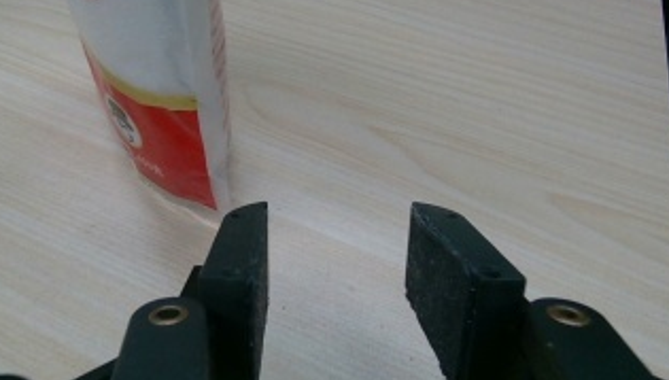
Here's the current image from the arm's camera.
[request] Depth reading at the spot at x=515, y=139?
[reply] 9.4 inches
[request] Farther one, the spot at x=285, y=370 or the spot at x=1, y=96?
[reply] The spot at x=1, y=96
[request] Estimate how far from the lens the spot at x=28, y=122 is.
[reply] 8.3 inches
